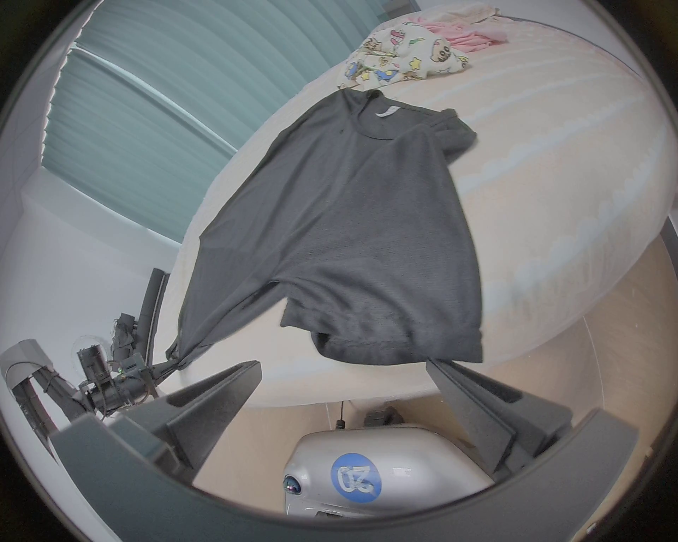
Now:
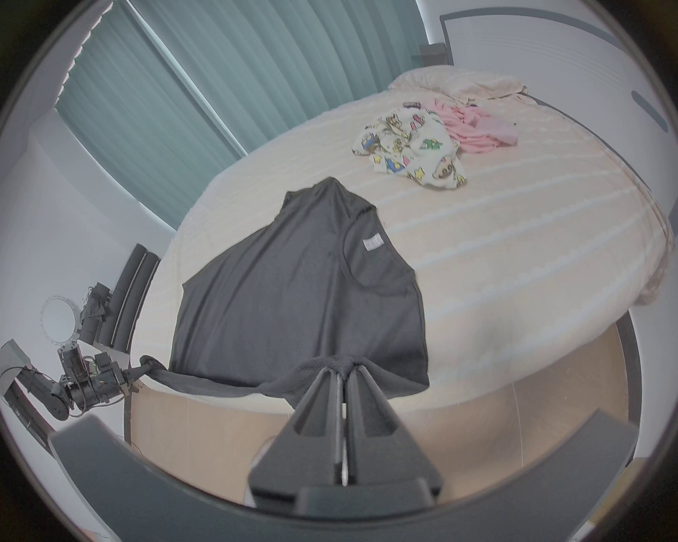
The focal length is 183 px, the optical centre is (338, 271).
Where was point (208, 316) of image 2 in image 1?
[205, 295]
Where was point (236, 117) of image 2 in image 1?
[220, 119]
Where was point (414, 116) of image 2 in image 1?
[392, 33]
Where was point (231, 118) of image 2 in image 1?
[215, 122]
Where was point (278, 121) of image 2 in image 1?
[262, 112]
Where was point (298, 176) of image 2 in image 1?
hidden
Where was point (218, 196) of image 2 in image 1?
[216, 191]
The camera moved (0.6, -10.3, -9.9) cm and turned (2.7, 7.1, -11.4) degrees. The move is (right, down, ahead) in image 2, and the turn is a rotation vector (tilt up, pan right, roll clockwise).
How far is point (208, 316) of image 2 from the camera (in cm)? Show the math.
Match in image 1: (205, 295)
Lens distortion: too large to triangulate
Depth ≈ 37.2 cm
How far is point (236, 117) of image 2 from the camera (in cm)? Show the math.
Match in image 1: (220, 119)
Lens distortion: too large to triangulate
Depth ≈ 110.9 cm
